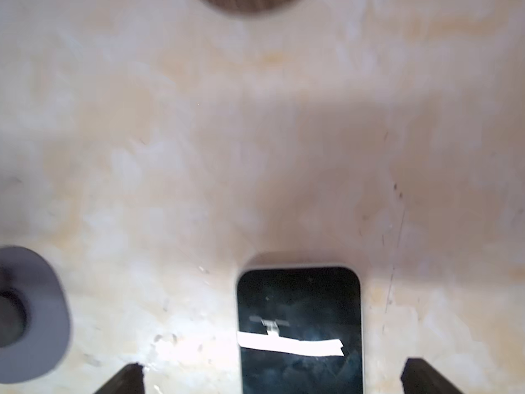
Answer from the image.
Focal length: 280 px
1. One statement says the empty grey phone stand seen at [12, 315] is right of the image centre; another says it is left. Which should be rejected, the second or the first?
the first
2. Would turning the camera left swing it away from or toward the empty grey phone stand seen at [12, 315]?
toward
